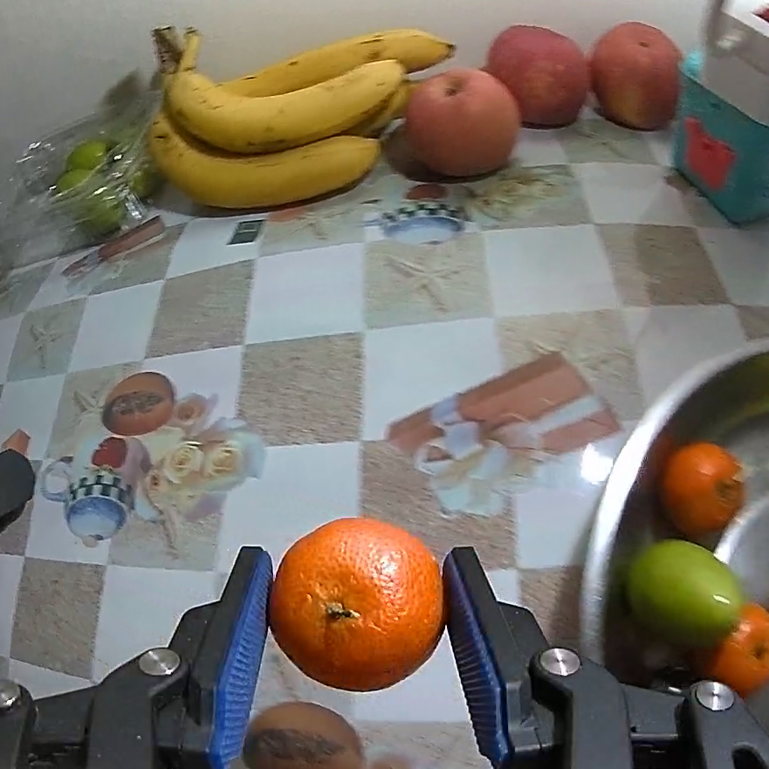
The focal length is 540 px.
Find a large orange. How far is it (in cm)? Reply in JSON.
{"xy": [356, 618], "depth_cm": 10.1}
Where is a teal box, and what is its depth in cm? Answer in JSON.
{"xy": [744, 165], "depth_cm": 21.1}
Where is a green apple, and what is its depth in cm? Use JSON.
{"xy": [682, 590], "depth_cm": 14.5}
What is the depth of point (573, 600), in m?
0.192
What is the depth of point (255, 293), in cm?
30.0
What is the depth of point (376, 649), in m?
0.101
